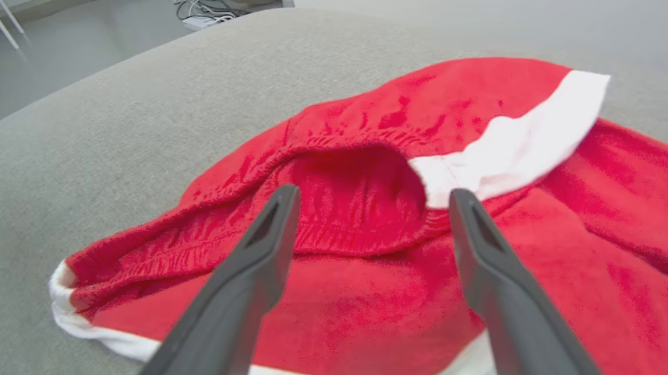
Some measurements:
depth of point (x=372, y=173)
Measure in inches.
6.9in

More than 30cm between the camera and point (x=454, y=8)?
yes

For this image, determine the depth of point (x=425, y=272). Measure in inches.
5.7in

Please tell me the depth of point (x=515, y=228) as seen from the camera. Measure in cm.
13.6cm

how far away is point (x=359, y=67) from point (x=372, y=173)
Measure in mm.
192mm

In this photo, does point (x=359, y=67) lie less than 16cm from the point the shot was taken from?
no

